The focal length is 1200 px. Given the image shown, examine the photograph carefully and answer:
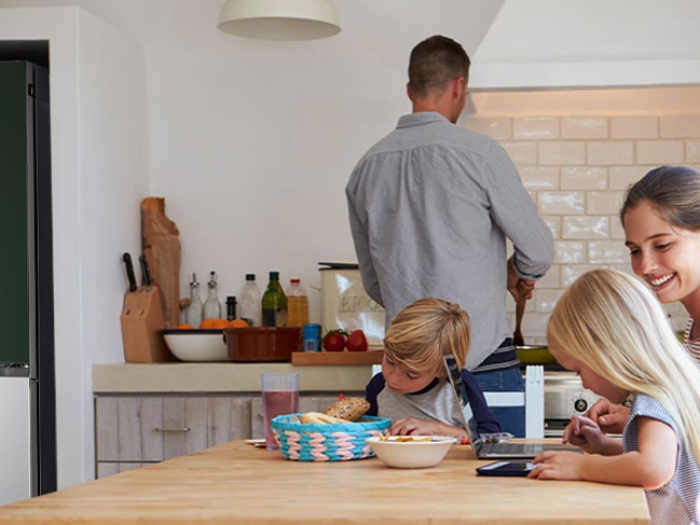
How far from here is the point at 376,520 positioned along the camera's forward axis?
1443mm

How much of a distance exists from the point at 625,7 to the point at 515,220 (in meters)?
1.19

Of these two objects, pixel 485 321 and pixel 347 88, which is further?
pixel 347 88

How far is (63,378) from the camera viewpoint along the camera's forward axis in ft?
13.3

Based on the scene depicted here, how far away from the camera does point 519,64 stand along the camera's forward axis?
4023 millimetres

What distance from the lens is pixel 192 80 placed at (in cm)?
476

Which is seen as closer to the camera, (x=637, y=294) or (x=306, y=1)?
(x=637, y=294)

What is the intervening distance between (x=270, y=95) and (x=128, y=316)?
3.46ft

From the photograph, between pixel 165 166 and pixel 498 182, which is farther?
pixel 165 166

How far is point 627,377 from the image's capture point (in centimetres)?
183

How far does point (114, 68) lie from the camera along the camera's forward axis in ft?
14.5

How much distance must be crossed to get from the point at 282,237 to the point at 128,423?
3.30 feet

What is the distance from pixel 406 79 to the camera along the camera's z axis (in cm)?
463

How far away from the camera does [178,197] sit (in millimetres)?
4739

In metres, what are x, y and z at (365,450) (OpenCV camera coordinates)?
(0.03, 0.34, 2.17)

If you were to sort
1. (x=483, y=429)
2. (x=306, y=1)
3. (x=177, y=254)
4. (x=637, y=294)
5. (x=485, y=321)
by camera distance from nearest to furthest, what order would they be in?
(x=637, y=294) → (x=483, y=429) → (x=485, y=321) → (x=306, y=1) → (x=177, y=254)

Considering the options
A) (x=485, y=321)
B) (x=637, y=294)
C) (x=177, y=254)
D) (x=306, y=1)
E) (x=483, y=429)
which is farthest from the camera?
(x=177, y=254)

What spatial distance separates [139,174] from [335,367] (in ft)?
3.94

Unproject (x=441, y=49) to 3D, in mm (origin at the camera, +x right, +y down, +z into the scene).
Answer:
(250, -584, 3293)

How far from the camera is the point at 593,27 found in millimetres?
4023

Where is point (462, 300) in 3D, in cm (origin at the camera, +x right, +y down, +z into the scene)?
(30, 10, 318)

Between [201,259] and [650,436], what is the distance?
314 centimetres

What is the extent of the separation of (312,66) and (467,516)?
3.43 meters
